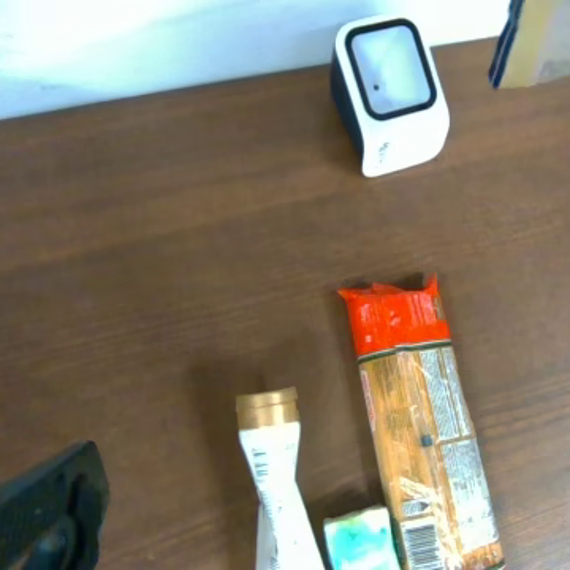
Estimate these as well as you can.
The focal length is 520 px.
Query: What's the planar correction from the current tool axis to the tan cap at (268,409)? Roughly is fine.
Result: Go 7 cm left and 18 cm down.
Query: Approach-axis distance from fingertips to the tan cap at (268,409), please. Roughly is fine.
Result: The tan cap at (268,409): 24 cm.
